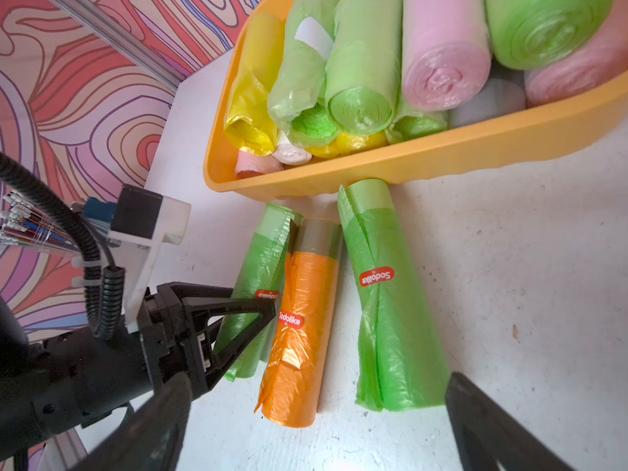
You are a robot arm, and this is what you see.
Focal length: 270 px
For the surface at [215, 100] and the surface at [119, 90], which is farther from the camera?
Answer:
surface at [119, 90]
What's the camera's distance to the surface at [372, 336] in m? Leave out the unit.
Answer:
0.175
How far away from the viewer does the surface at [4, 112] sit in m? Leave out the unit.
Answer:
0.498
